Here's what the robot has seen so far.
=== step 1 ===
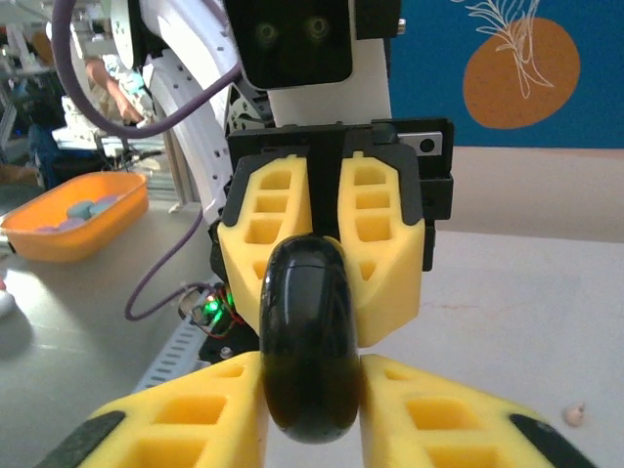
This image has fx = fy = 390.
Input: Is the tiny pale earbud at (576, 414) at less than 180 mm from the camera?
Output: no
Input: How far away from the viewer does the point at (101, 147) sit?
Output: 1164 mm
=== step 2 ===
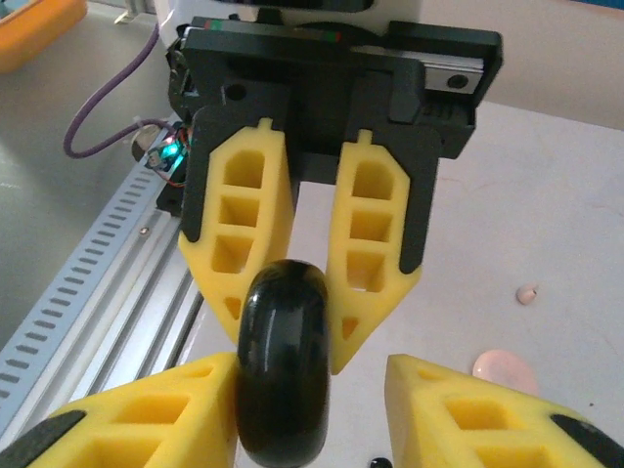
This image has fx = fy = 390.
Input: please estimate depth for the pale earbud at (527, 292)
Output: 369 mm
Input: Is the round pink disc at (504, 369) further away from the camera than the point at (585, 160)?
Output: no
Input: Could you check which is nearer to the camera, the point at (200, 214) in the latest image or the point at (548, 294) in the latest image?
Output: the point at (200, 214) in the latest image
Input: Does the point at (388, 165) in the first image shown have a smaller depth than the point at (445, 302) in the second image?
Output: yes
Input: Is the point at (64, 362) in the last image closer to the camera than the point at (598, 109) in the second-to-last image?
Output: yes
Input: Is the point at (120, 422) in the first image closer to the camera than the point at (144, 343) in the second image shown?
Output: yes
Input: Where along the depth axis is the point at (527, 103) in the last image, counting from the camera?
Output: 642 mm
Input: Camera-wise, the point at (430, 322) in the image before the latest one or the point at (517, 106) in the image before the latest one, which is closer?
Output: the point at (430, 322) in the image before the latest one
